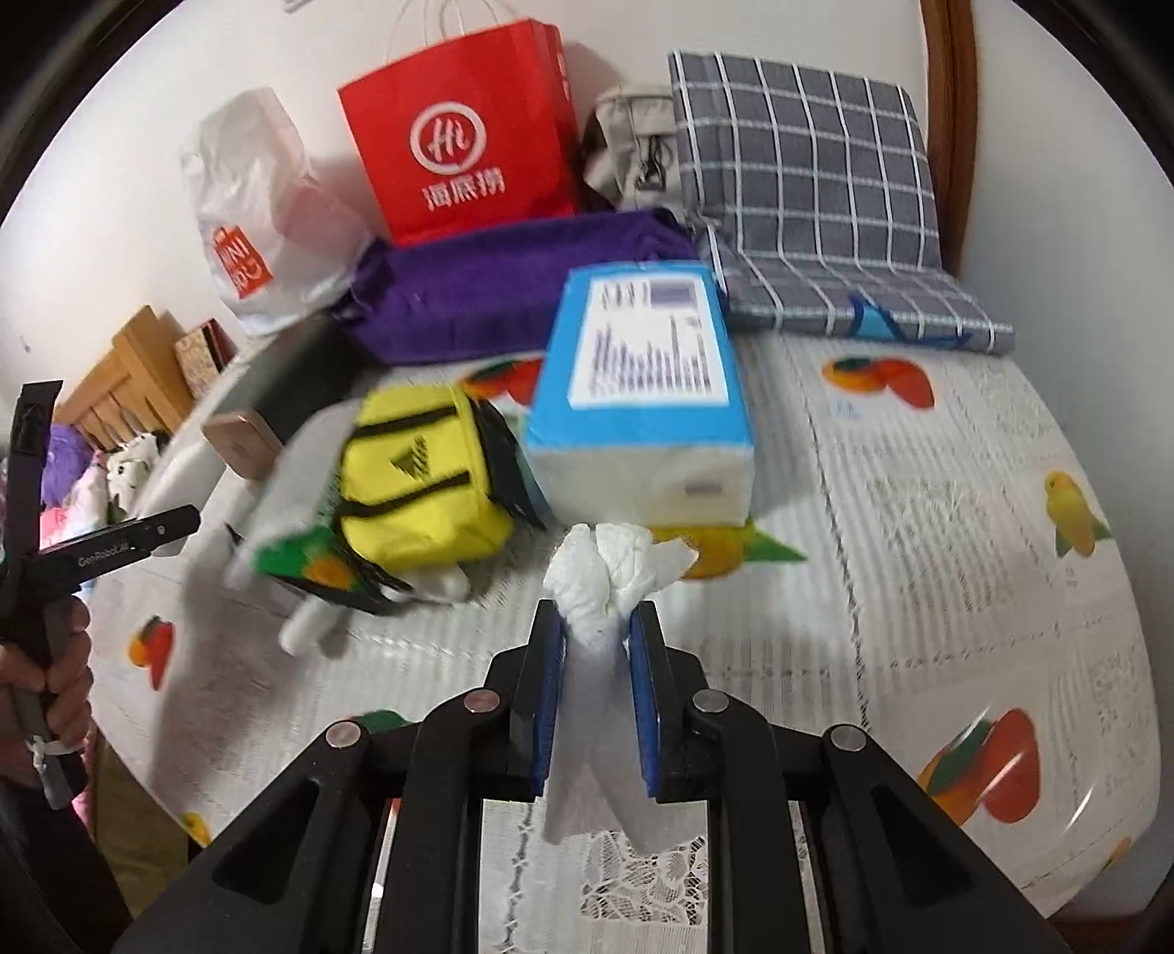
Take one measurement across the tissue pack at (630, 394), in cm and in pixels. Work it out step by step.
Real span ≈ 8.4 cm
Edges: (535, 396), (739, 393)
Span in the image = √((739 - 535)² + (396 - 393)²) = 204 px
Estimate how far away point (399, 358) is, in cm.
31.9
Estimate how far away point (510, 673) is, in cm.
8.6
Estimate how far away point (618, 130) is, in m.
0.34
